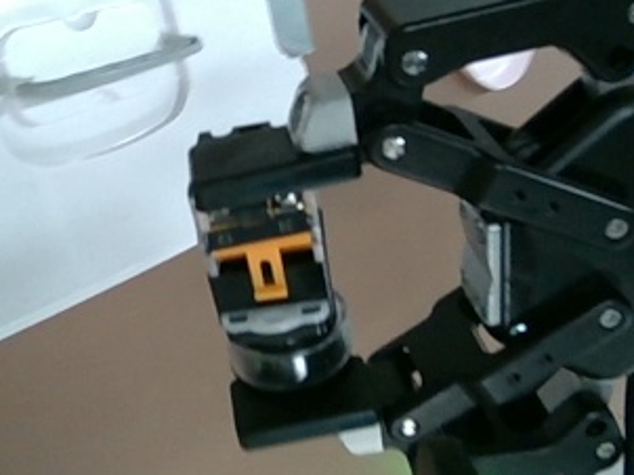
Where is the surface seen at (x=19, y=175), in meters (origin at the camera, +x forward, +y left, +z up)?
(0.383, 0.144, 0.030)

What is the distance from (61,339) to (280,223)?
42.4 centimetres

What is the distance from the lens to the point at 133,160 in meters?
0.43

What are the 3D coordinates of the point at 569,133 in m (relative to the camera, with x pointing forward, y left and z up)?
(0.197, -0.059, 0.025)

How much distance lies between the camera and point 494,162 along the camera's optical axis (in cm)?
18.7

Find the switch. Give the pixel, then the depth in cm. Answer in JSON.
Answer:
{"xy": [269, 274], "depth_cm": 20.4}

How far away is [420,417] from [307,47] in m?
0.34

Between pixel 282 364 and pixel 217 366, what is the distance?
476 millimetres

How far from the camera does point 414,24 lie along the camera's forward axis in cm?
16.5

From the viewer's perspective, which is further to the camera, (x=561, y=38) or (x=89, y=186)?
(x=89, y=186)

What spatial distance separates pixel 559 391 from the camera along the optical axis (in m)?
0.23

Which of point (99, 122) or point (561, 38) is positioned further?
point (99, 122)

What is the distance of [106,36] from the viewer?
0.41 metres

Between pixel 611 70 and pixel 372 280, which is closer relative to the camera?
pixel 611 70

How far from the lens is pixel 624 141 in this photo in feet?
0.63

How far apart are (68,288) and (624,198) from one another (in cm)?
29.3

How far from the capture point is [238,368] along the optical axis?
0.23 metres

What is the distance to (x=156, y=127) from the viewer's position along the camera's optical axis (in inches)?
17.37
